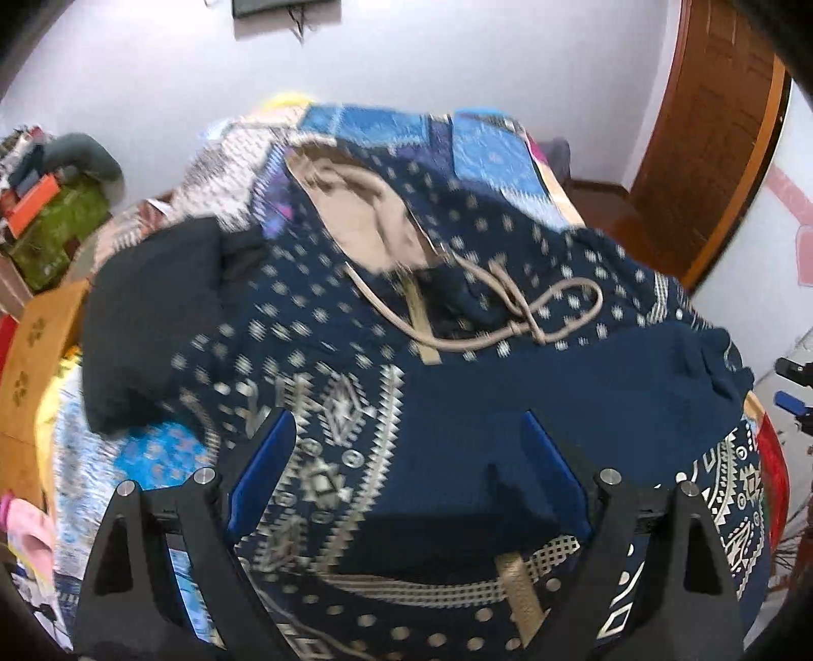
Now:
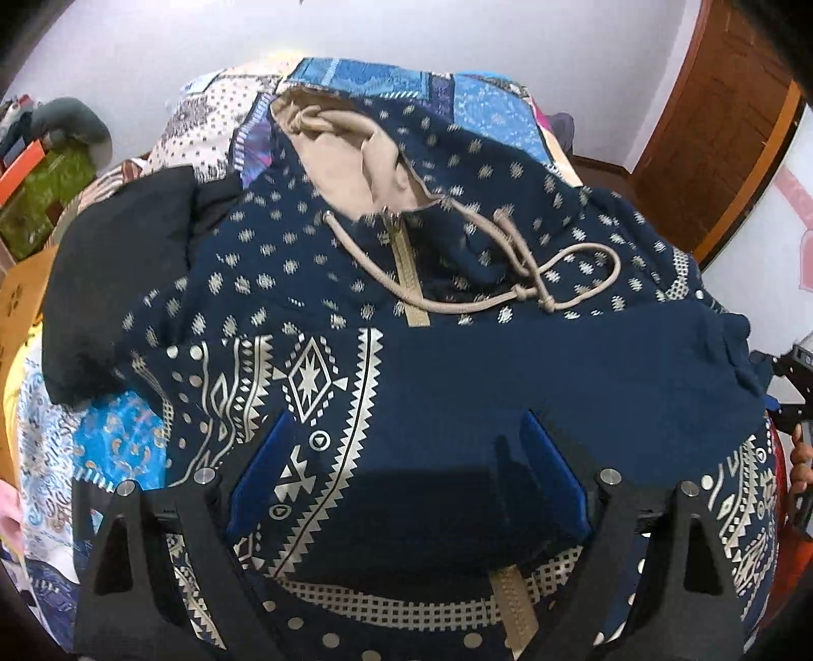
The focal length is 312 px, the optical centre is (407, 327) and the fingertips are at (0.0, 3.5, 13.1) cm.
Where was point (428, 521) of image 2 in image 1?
[445, 519]
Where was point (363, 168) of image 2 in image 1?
[376, 224]
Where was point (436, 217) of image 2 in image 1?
[442, 273]
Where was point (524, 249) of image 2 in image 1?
[517, 292]
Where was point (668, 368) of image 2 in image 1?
[647, 383]
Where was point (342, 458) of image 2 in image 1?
[372, 471]
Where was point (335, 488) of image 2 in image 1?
[367, 496]
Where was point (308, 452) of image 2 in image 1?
[344, 468]
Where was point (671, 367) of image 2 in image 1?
[650, 382]
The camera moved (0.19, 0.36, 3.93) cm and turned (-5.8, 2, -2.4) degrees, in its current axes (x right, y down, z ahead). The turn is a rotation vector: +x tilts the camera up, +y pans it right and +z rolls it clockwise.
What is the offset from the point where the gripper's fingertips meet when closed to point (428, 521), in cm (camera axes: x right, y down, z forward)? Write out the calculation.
In image 1: (445, 519)
Lens distortion: too large to triangulate
Estimated depth ≈ 12.6 cm
Right of the camera ≈ 1.0 cm
Down from the camera ≈ 9.1 cm
Offset = (right, down, depth) - fingertips = (1.0, 9.1, 12.6) - (0.0, 3.5, 13.1) = (1.0, 5.6, -0.5) cm
Between the fingers? no
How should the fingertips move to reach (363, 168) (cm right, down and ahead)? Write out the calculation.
In image 1: (376, 224)
Lens distortion: too large to triangulate
Estimated depth ≈ 23.9 cm
Right of the camera ≈ -3.8 cm
Down from the camera ≈ -13.5 cm
Offset = (right, down, depth) - fingertips = (-3.8, -13.5, 23.9) - (0.0, 3.5, 13.1) = (-3.8, -17.0, 10.8) cm
Between the fingers? no
